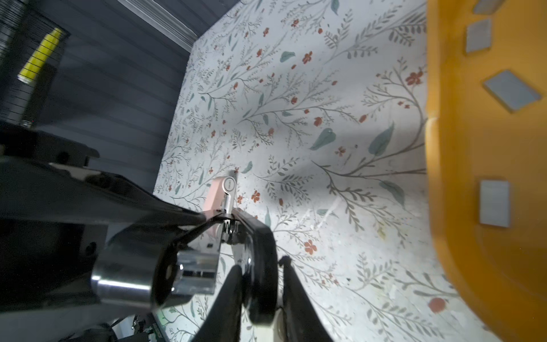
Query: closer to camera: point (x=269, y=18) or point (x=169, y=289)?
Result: point (x=169, y=289)
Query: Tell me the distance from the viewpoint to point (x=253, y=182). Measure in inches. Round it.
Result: approximately 12 inches
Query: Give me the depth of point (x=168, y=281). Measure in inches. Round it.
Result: approximately 3 inches
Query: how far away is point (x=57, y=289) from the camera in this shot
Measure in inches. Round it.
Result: approximately 3 inches
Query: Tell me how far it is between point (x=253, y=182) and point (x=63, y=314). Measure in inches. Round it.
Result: approximately 9 inches
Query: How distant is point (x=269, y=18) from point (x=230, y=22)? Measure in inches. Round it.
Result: approximately 7 inches
